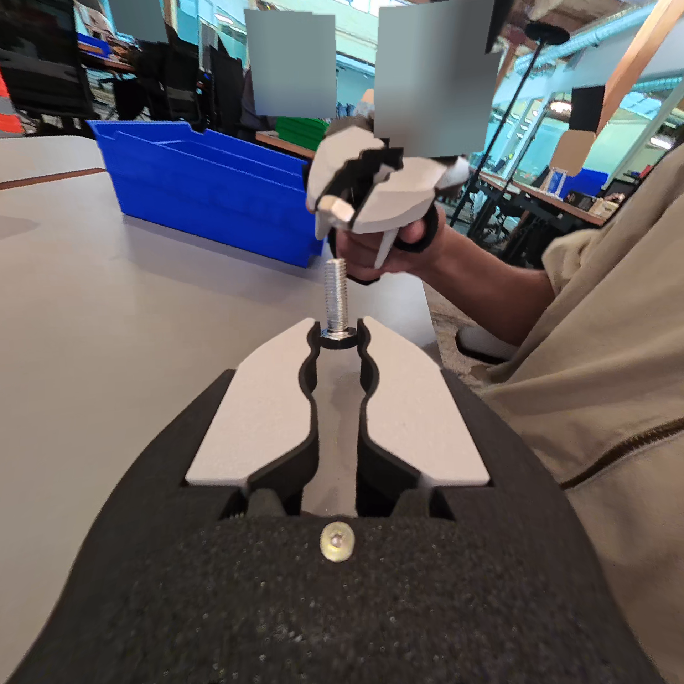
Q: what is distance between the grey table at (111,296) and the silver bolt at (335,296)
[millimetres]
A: ~263 millimetres.
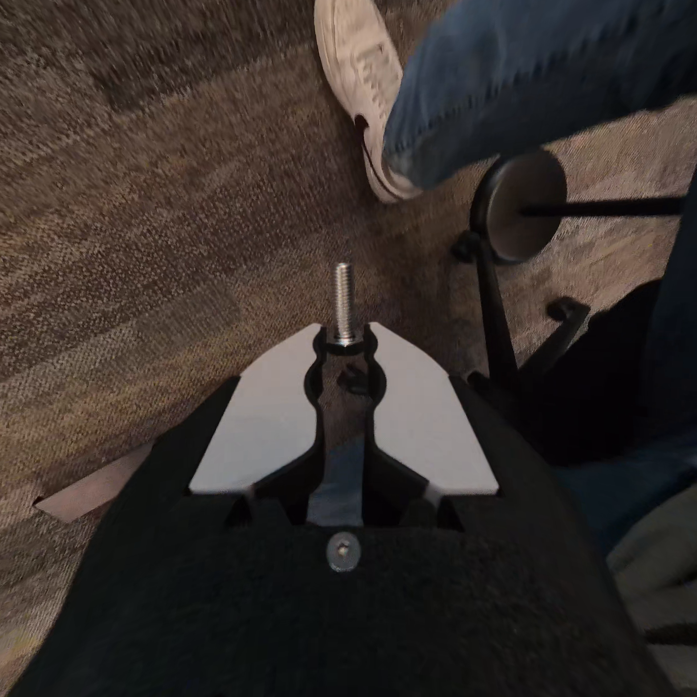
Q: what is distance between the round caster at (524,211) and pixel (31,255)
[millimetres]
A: ~902 millimetres.
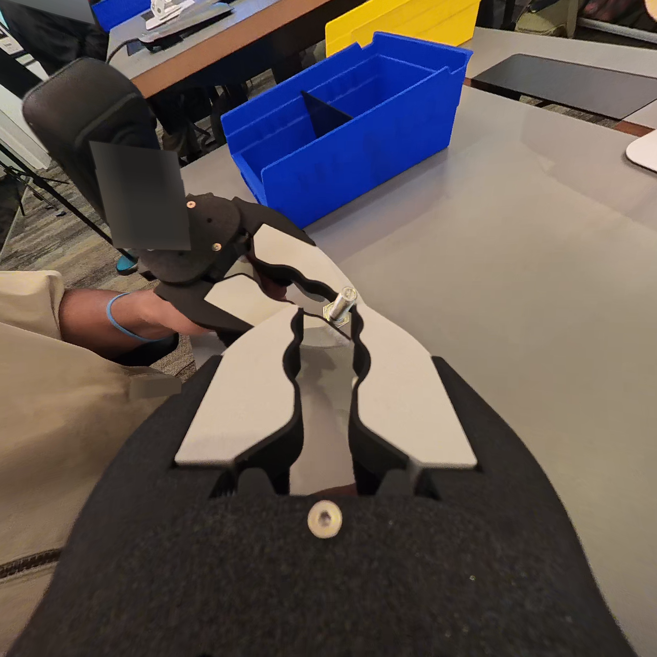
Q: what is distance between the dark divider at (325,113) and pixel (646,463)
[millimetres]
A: ~511 millimetres.
